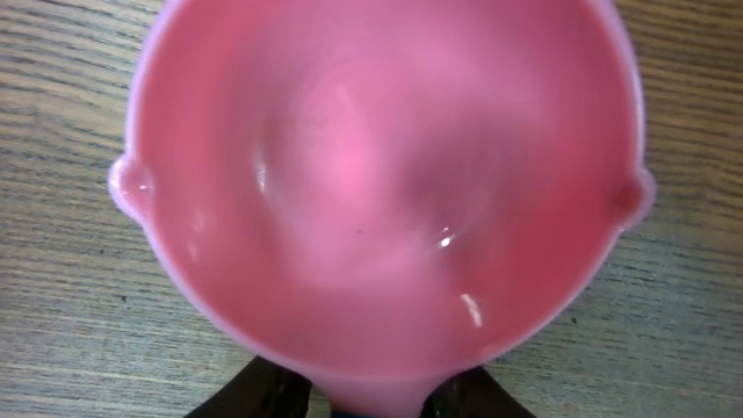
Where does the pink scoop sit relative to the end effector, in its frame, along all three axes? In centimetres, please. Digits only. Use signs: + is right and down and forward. (0.4, -3.8, 1.3)
